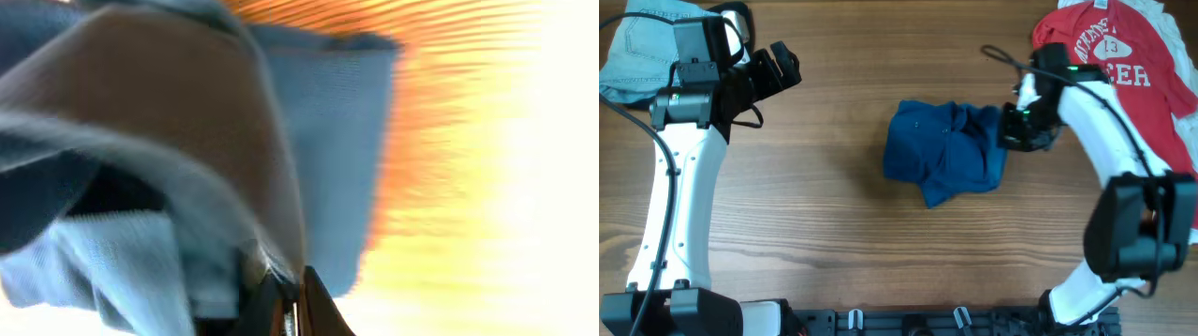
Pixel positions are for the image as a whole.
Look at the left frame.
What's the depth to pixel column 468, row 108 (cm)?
13.5 cm
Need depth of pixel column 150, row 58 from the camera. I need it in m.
0.110 m
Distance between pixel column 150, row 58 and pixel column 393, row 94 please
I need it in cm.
10.3 cm
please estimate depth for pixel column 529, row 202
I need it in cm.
14.6 cm
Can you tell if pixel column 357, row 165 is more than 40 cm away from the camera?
Nope
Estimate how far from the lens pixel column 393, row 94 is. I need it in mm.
141 mm
